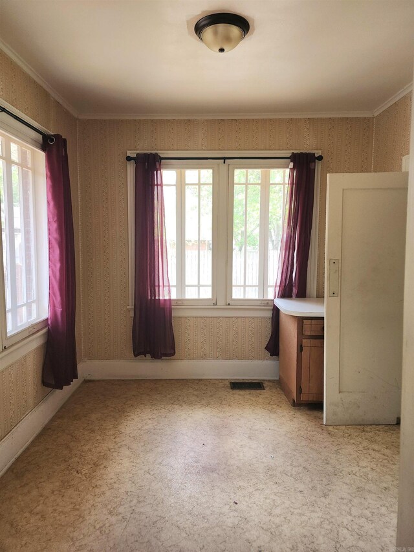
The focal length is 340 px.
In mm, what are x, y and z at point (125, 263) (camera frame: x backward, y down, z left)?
(-3461, -133, 843)

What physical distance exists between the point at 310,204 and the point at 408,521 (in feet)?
8.66

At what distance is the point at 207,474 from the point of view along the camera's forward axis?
6.82 feet

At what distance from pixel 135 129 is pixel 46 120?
91 centimetres

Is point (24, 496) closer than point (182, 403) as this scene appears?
Yes

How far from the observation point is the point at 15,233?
2379mm

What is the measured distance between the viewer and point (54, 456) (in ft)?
7.40

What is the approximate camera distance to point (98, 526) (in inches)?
66.5

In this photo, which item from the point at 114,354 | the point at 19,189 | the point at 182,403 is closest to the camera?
the point at 19,189

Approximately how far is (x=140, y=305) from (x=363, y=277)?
2038 millimetres

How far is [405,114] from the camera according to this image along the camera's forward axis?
9.09 feet

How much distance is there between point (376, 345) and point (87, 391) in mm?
2642

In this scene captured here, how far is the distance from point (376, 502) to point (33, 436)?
230 cm

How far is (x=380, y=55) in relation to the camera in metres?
2.22

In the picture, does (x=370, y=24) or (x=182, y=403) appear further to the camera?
(x=182, y=403)

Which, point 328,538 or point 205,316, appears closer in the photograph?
point 328,538

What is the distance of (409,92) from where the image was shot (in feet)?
8.86

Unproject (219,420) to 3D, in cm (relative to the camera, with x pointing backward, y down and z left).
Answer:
(-271, 117, -10)

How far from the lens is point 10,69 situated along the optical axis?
218 centimetres

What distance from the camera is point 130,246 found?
3.43 m

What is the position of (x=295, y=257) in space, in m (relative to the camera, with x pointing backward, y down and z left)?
(-3.32, -0.19, -0.87)

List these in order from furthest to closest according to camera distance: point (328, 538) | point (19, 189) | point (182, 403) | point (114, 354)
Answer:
point (114, 354) → point (182, 403) → point (19, 189) → point (328, 538)

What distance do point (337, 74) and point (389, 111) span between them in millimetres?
851
